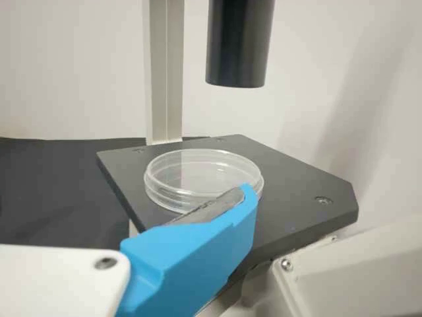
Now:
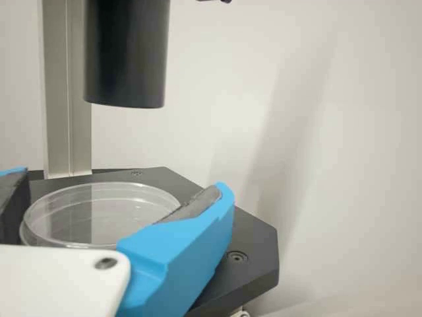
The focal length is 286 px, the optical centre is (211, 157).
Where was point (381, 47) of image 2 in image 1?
out of view
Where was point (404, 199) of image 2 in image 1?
out of view
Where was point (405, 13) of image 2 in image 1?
out of view
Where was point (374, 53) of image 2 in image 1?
out of view
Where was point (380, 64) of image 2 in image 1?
out of view
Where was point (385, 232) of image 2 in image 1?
out of view
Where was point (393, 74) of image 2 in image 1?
out of view
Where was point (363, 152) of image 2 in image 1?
out of view
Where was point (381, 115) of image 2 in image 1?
out of view
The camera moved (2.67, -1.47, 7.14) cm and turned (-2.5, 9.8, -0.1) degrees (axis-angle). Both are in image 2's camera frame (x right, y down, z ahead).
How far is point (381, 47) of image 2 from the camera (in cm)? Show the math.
Same point in image 1: out of view, so can't triangulate
Depth: about 36.5 cm
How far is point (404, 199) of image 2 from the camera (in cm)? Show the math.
Same point in image 1: out of view, so can't triangulate
Depth: about 38.2 cm
